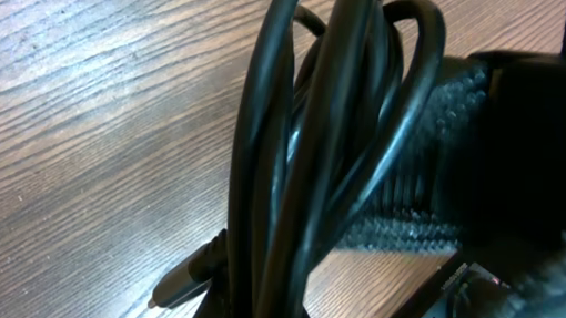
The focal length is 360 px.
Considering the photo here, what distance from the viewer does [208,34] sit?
0.266 metres

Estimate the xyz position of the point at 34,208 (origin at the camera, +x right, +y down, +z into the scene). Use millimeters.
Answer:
(-159, 32, 219)

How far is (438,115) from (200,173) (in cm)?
19.7

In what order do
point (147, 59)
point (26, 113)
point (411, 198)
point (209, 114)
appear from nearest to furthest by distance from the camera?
point (411, 198) < point (26, 113) < point (147, 59) < point (209, 114)

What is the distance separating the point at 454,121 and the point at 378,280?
0.303m

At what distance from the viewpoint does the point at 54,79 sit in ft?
0.716

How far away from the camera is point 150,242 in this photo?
0.846 ft

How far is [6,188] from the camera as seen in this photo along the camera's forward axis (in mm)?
210

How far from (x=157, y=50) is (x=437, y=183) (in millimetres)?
208

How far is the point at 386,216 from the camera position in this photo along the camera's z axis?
115 mm

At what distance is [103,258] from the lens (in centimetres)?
24.3

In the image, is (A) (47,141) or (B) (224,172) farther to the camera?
(B) (224,172)

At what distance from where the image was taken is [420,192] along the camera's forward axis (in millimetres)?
117

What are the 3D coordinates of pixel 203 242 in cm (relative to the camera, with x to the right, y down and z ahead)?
(-6.2, 6.5, 27.9)

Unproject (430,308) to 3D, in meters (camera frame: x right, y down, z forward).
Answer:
(0.154, 0.158, 0.386)

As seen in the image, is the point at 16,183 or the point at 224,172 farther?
the point at 224,172

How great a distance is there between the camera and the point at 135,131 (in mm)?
246

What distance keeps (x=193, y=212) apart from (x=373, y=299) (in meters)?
0.220

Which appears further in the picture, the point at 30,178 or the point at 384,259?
the point at 384,259

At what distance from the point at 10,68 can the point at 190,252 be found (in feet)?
0.563

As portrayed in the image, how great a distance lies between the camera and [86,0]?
223mm

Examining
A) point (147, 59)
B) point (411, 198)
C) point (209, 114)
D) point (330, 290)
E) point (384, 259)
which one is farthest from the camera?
point (384, 259)

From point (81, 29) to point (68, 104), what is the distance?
0.049 m
